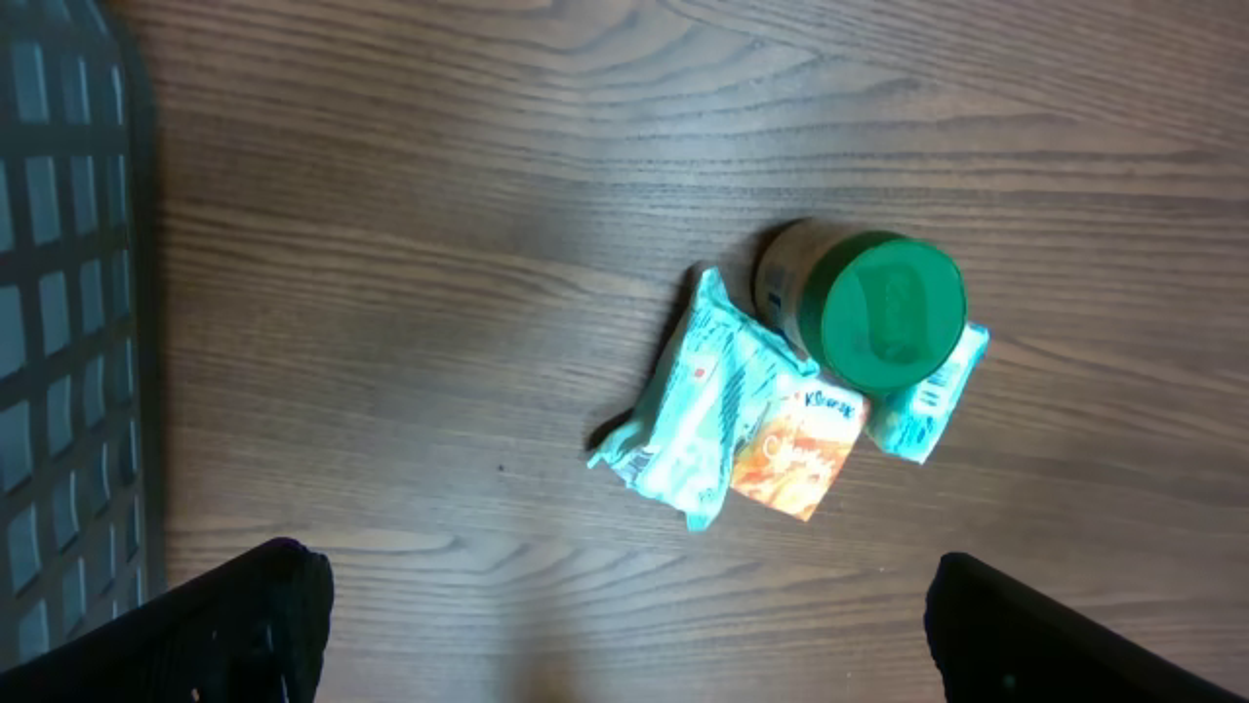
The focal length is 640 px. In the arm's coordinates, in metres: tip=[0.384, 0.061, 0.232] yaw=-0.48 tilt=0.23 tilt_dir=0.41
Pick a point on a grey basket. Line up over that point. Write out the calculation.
Grey basket: at (80, 479)
Spot straight below the gripper: (555, 293)
Offset right in the image ≈ -0.177 m
Offset up in the image ≈ -0.049 m
Image right, in the arm's axes = (cos(yaw), sin(yaw)) = (cos(-0.48), sin(-0.48)) = (0.887, -0.462)
Image up, in the arm's axes = (-sin(yaw), cos(yaw)) = (0.462, 0.887)
Move = offset right × image right + offset up × image up = -0.177 × (0.887, -0.462) + (-0.049) × (0.462, 0.887) = (-0.180, 0.038) m
Goal = tip + move = (0.384, 0.061) + (-0.180, 0.038) = (0.204, 0.099) m
Distance to move = √((-0.180)² + 0.038²) = 0.184 m
Lined up before the move (within 0.02 m)? 0.184 ≥ 0.02, so no
